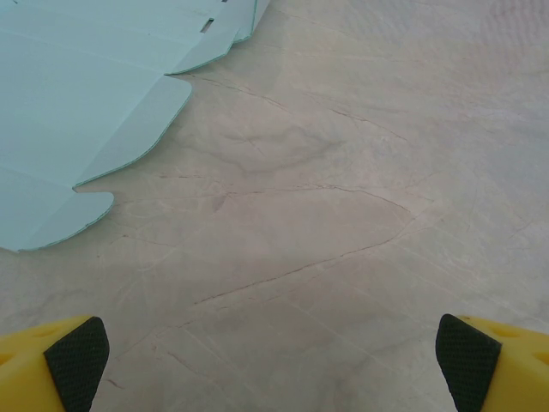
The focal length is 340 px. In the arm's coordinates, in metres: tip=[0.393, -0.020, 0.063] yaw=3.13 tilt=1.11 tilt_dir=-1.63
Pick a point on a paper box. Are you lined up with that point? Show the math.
Paper box: at (77, 112)
Spot straight below the gripper: (260, 370)
Gap right in the image ≈ -0.114 m
Gap up in the image ≈ 0.141 m
Image right, in the arm's axes = (cos(yaw), sin(yaw)) = (cos(3.13), sin(3.13)) = (-1.000, 0.012)
Image up, in the arm's axes = (-sin(yaw), cos(yaw)) = (-0.012, -1.000)
Move = gap right · image right + gap up · image up = -0.114 · (-1.000, 0.012) + 0.141 · (-0.012, -1.000) = (0.112, -0.142) m
Goal = tip + move = (0.393, -0.020) + (0.112, -0.142) = (0.505, -0.162) m
Length of the move = √(0.112² + (-0.142)²) = 0.181 m
Lined up (within 0.02 m)? 0.181 ≥ 0.02, so no
